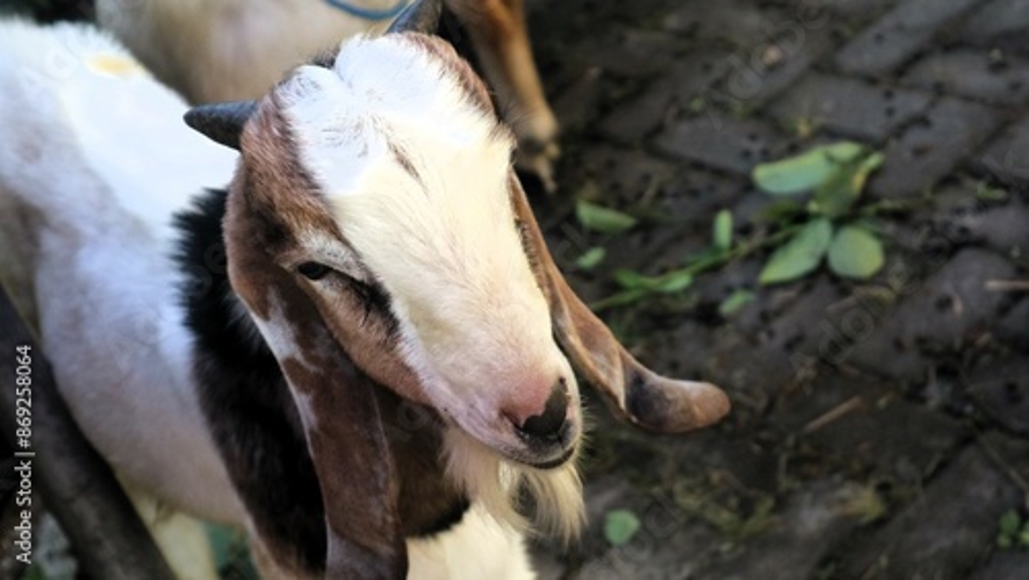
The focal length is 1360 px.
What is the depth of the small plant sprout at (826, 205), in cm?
294.7
